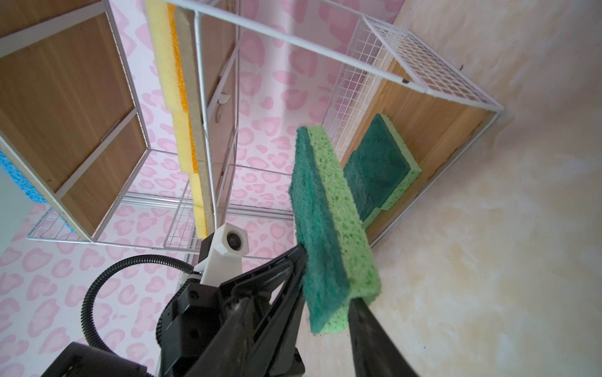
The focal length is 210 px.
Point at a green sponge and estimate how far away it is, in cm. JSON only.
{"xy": [341, 275], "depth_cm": 9.1}
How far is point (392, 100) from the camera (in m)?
0.311
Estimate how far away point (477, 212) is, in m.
0.189
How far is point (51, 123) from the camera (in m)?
0.218
